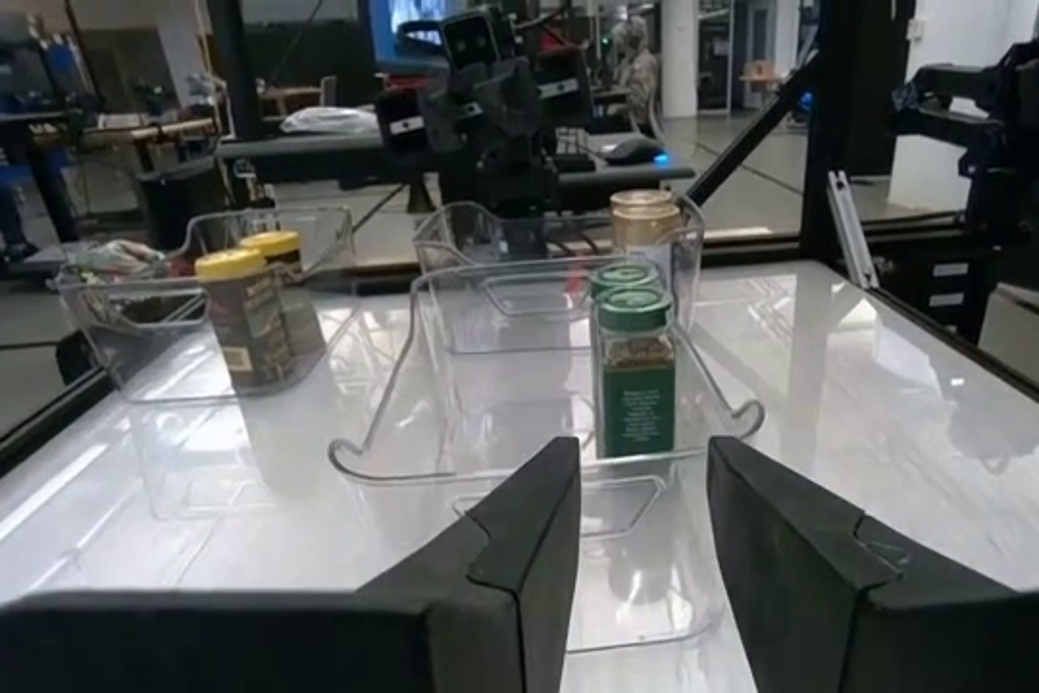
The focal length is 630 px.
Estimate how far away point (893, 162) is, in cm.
371.8
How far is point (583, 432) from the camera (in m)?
0.43
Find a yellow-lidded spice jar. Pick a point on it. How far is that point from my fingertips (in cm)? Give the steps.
Where the fingertips would meet: at (646, 461), depth ≈ 11.0 cm
Yellow-lidded spice jar: at (243, 291), depth ≈ 49.0 cm
Forward = object depth - fingertip depth = 49.0 - 11.0 = 38.0 cm
Right of the fingertips ≈ -28.3 cm
Down from the fingertips ≈ -6.7 cm
Distance = √(forward² + right² + down²) = √(38.0² + (-28.3)² + (-6.7)²) = 47.9 cm
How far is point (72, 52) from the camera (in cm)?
387.1
